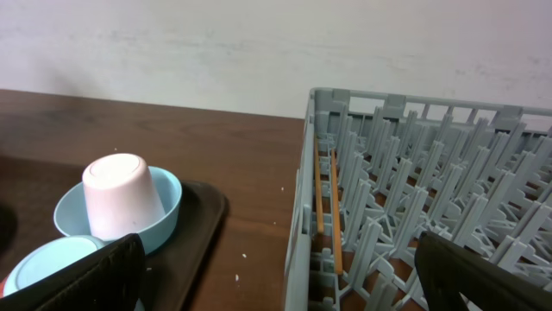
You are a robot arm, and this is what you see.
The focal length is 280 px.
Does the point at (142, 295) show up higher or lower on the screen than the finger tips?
Lower

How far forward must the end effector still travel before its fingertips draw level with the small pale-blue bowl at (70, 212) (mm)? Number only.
154

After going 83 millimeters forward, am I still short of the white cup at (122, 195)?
Yes

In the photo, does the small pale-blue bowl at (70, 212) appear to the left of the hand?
Yes

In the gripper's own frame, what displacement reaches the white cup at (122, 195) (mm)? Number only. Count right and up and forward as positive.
-137, -66, 139

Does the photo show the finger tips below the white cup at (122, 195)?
Yes

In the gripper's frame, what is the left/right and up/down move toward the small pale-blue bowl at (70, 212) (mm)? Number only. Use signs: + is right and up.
-204, -97

